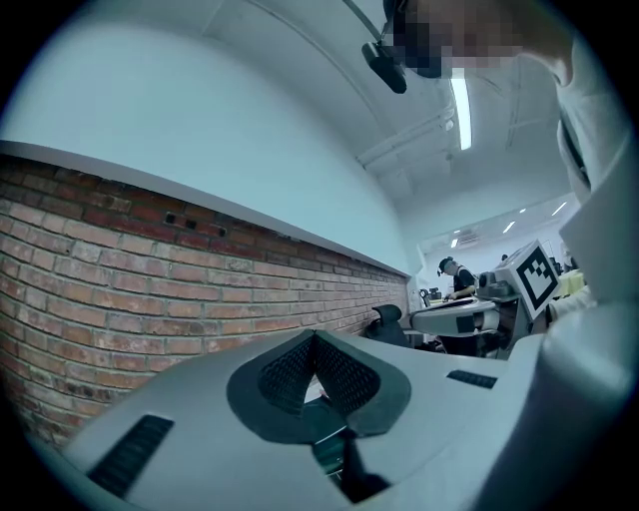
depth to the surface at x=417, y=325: 164 mm.
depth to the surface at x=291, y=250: 782 mm.
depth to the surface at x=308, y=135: 984 mm.
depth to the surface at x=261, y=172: 574 mm.
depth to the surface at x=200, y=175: 376 mm.
